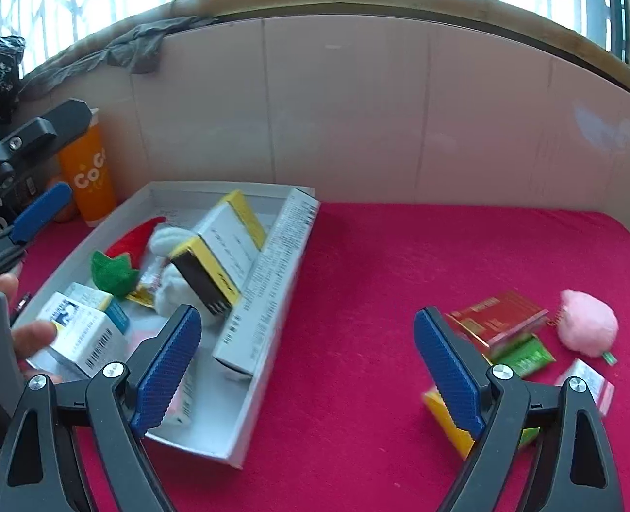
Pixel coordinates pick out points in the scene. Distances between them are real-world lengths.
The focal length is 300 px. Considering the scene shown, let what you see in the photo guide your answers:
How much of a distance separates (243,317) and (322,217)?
215 millimetres

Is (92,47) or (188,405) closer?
(188,405)

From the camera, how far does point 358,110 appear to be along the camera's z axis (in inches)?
13.16

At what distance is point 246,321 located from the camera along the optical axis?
0.193 metres

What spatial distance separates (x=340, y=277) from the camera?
0.298m

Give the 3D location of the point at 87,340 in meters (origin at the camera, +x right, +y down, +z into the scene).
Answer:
(-0.165, 0.066, 0.168)

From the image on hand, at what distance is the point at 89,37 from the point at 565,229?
2.615 ft

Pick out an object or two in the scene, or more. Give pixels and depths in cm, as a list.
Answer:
- red packet (497,318): 20.7 cm
- blue-and-white carton (82,329): 17.4 cm
- red cloth (358,403): 19.7 cm
- white tray (252,410): 16.9 cm
- yellow-ended box (219,257): 20.1 cm
- green packet (530,355): 19.5 cm

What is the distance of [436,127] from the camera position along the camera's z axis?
1.111 ft

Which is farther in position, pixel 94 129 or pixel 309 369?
pixel 94 129

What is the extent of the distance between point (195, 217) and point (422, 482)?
0.385m

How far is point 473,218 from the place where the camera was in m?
0.372

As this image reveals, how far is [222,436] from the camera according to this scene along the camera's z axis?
175 mm

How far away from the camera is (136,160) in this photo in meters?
0.383

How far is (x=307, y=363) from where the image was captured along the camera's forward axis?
22.5 centimetres

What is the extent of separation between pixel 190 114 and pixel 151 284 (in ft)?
0.764

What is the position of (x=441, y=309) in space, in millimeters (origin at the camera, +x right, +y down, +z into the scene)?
(117, 51, 260)

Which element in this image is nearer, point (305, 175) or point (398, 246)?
point (398, 246)
